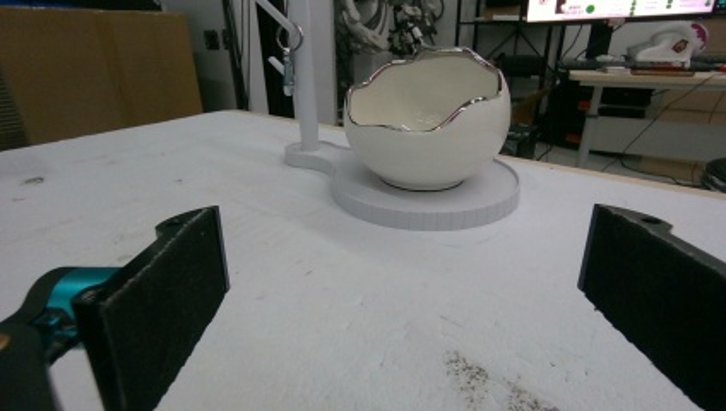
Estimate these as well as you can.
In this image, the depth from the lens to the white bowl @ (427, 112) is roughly 0.351 m.
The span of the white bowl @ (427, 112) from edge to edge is 0.120 m.
